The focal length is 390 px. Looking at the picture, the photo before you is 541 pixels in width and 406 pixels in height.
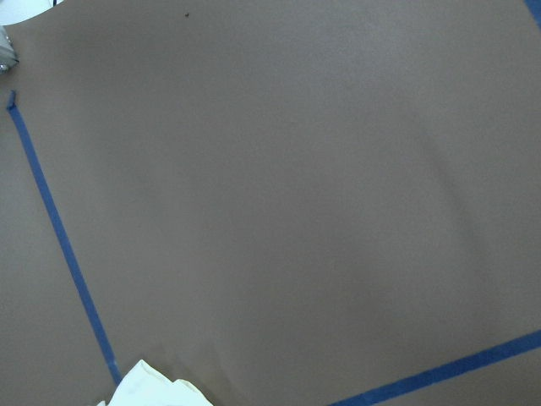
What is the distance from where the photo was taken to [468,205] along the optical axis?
26.1 centimetres

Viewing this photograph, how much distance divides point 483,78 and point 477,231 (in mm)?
102

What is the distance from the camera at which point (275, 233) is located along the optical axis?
29.6 cm

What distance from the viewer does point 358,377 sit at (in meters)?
0.28

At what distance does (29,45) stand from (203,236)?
0.804 feet

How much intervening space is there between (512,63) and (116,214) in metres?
0.32

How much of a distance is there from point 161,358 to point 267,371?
0.09m

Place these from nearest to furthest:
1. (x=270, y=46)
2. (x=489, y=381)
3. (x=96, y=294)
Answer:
(x=489, y=381), (x=270, y=46), (x=96, y=294)

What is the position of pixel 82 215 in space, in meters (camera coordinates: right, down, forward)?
(-0.165, 0.012, 0.341)

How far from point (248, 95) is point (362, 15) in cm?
10.0

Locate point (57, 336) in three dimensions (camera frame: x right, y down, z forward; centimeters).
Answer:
(-19.0, 11.9, 34.6)

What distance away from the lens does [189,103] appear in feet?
1.04

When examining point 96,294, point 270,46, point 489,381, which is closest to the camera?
point 489,381

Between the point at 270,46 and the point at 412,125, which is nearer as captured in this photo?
the point at 412,125

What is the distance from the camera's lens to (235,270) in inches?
11.96

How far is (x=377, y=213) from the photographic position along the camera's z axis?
0.28m

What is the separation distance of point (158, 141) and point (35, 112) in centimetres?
13.1

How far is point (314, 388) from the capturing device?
0.29 m

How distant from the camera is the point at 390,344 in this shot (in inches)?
10.73

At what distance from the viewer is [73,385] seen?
0.34 meters

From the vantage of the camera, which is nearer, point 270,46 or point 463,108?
point 463,108

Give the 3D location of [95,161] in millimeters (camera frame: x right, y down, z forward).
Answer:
(-153, -35, 339)

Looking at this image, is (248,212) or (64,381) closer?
(248,212)
